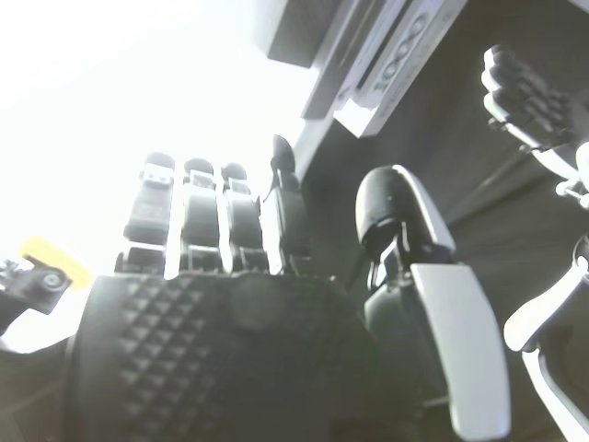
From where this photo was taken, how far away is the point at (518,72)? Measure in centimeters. Close to 27.3 centimeters.
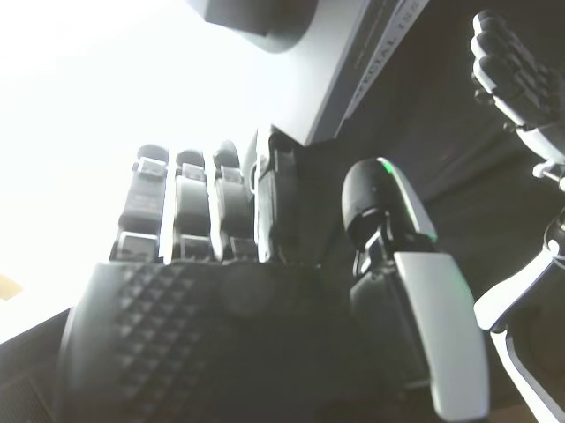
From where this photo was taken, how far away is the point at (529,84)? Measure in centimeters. Close to 23.6 centimeters.
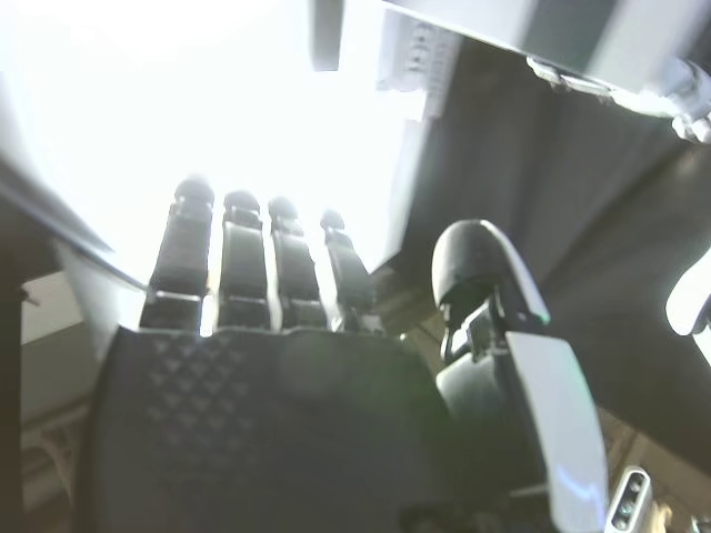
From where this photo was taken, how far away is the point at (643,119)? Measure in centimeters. Close to 61.0 centimeters.
